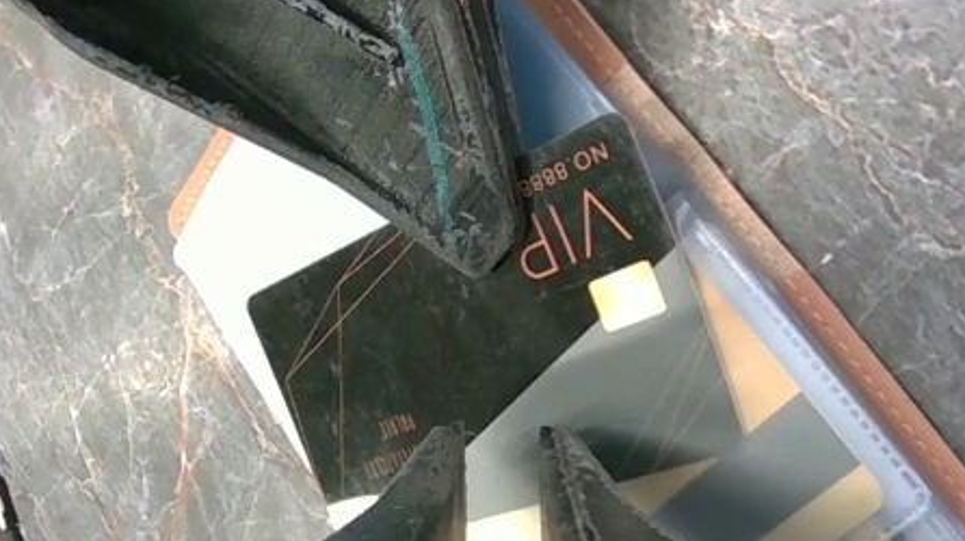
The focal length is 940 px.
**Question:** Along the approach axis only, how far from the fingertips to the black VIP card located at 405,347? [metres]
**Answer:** Around 0.02 metres to go.

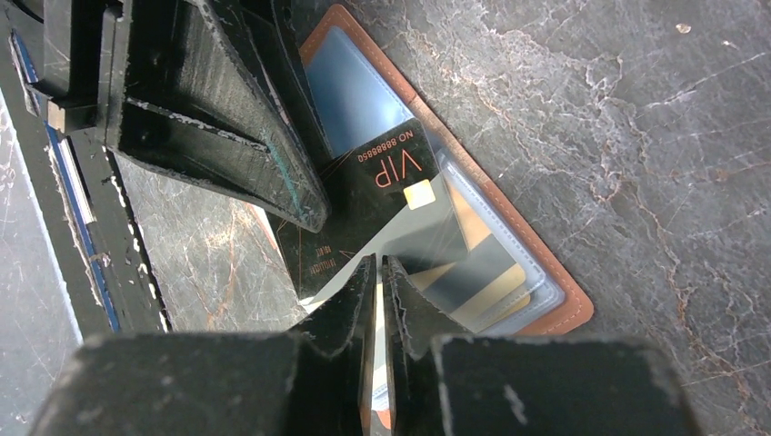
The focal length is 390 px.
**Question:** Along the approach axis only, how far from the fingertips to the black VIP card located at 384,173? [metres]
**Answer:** Around 0.03 metres to go.

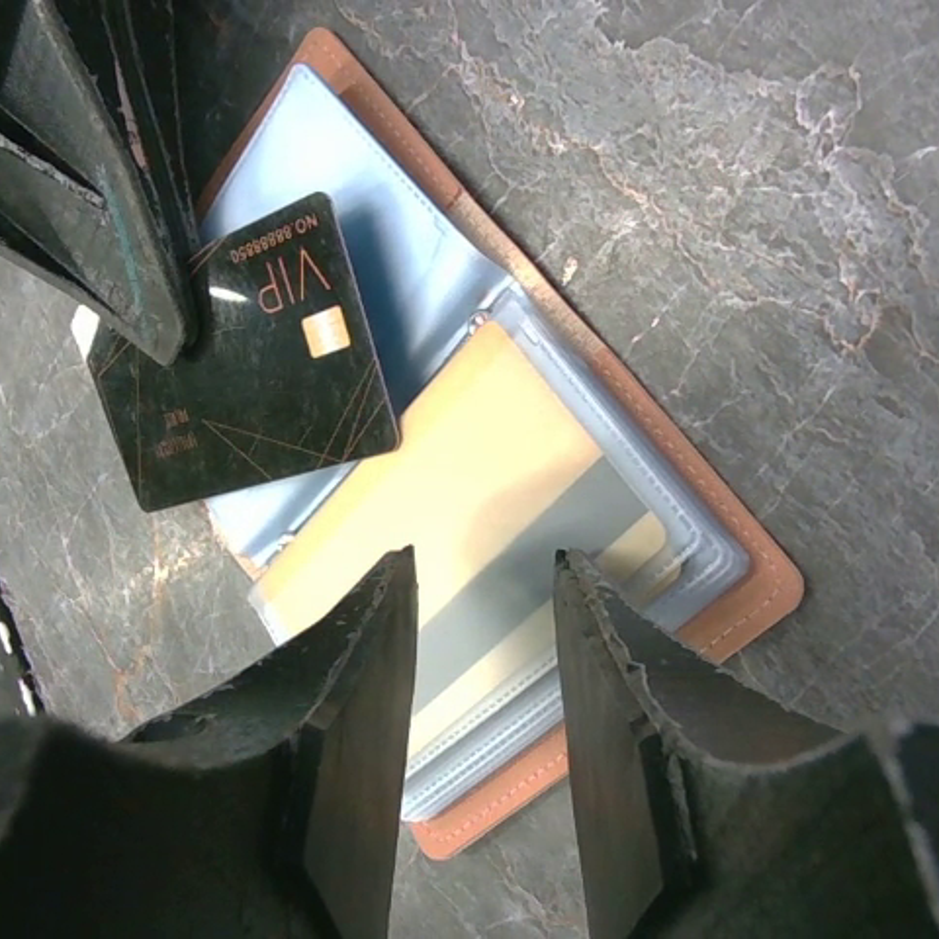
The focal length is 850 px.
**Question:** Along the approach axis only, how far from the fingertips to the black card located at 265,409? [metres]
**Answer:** Around 0.05 metres to go.

